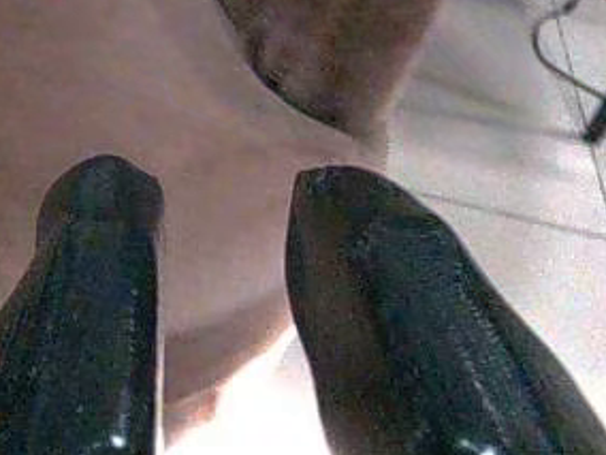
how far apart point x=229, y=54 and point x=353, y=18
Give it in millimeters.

138 millimeters

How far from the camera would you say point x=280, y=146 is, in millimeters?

679 millimeters

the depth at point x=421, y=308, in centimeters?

7.1 centimeters

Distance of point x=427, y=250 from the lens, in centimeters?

7.7 centimeters

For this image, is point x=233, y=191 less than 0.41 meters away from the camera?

no

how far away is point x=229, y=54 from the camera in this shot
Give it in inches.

28.9 inches

